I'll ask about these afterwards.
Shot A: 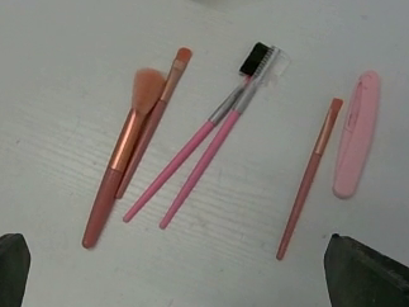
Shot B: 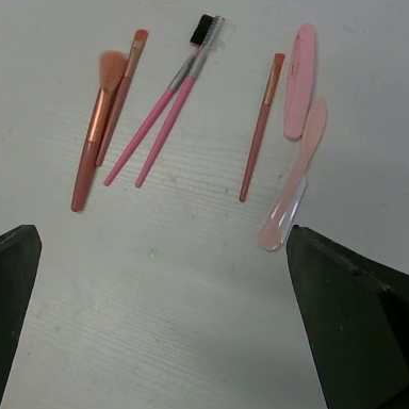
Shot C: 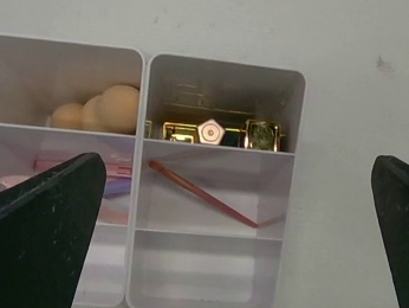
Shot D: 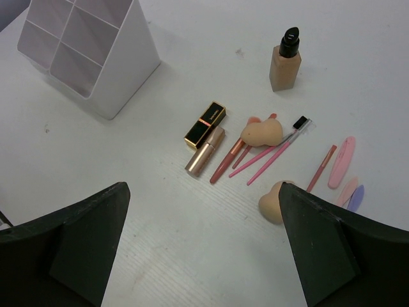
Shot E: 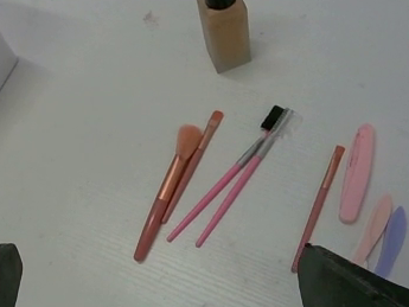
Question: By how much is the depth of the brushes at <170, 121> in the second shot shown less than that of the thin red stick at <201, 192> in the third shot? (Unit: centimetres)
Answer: 6.0 cm.

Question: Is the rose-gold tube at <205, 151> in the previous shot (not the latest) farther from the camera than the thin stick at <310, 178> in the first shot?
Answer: Yes.

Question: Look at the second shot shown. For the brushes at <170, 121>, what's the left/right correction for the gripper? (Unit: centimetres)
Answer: Right by 0.6 cm.

